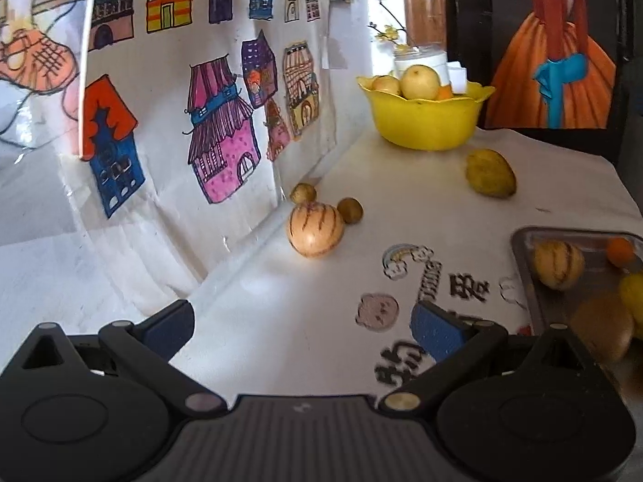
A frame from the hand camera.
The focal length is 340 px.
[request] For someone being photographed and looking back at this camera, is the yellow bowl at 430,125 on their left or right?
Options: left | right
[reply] left
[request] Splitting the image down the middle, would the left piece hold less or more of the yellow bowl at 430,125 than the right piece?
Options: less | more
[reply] less
